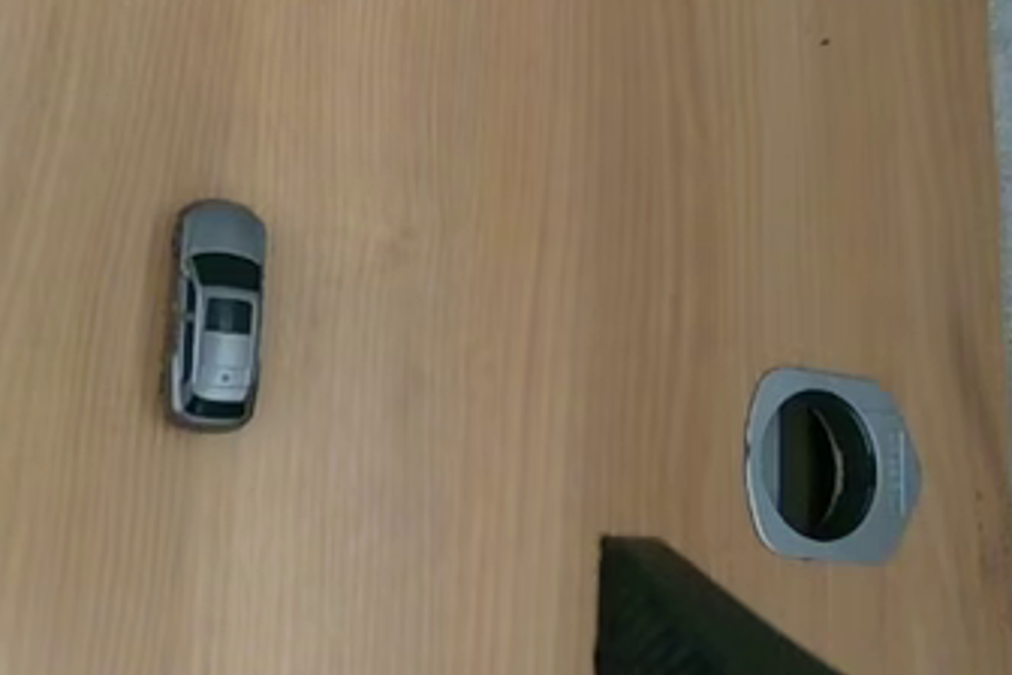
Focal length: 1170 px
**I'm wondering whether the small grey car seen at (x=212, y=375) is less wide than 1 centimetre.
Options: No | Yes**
No

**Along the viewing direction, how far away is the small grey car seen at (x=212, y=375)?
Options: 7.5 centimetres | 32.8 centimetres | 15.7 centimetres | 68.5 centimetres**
32.8 centimetres

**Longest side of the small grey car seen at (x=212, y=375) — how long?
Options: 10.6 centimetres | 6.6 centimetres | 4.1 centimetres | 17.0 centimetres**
6.6 centimetres

